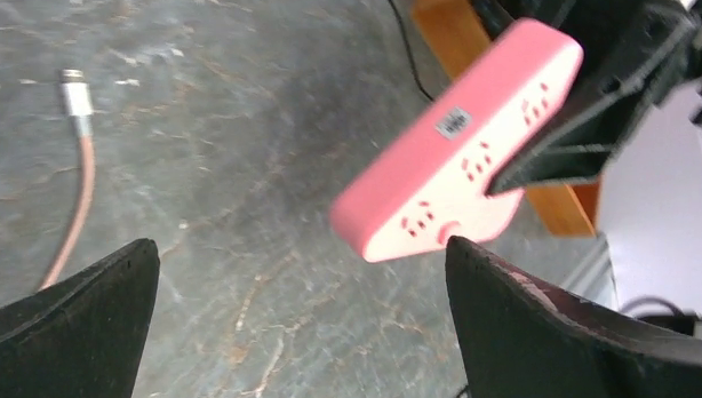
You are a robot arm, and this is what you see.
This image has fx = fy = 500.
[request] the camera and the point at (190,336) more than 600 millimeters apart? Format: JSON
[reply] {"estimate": false}
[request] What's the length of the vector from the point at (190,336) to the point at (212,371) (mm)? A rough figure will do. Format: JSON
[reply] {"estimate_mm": 23}
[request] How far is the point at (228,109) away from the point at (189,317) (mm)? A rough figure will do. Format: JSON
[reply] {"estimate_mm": 114}
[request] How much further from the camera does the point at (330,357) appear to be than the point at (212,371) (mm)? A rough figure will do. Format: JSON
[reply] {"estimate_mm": 68}
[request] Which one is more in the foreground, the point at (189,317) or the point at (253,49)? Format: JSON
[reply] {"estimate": "point at (189,317)"}
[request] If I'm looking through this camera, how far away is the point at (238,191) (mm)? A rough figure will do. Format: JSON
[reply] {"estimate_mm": 272}
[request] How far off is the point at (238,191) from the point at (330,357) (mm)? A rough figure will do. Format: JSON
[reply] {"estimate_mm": 127}
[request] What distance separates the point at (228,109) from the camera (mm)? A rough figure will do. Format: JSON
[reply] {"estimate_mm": 271}
